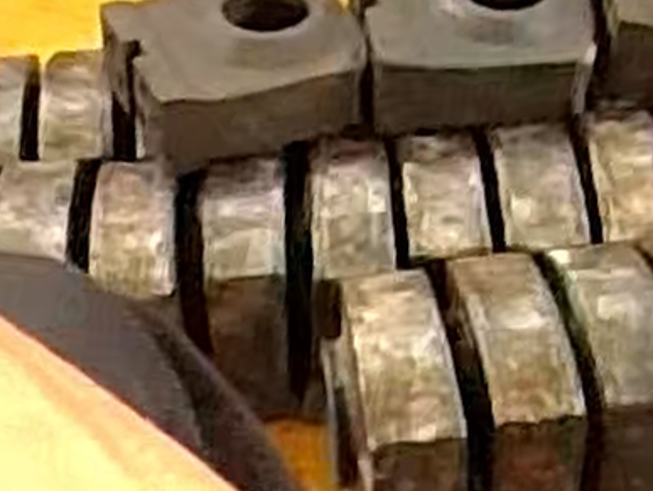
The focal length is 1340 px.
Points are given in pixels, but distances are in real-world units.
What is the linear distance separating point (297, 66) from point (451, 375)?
0.305m

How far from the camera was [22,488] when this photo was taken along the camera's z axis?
0.301 meters

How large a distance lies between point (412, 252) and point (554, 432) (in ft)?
0.602

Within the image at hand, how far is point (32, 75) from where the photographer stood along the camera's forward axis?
117.7cm

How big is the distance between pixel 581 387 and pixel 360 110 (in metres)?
0.306

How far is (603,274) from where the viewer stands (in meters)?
0.939

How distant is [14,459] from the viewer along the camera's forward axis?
0.304 meters

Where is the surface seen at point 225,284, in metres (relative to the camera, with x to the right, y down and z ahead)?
(-0.074, 0.028, 0.990)

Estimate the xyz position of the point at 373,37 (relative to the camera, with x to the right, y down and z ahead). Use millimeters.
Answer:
(38, -164, 1056)

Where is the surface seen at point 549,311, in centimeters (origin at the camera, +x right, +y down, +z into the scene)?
(15.2, 4.5, 91.3)

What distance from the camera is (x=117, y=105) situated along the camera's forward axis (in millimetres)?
1098

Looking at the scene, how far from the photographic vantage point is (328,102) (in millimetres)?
1052

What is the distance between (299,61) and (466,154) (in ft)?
0.488

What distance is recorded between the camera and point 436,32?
1055 mm

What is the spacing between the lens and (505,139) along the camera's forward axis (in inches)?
41.83

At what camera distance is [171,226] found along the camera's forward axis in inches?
40.85

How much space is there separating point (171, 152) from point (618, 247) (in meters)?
0.354

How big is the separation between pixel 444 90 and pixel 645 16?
171mm
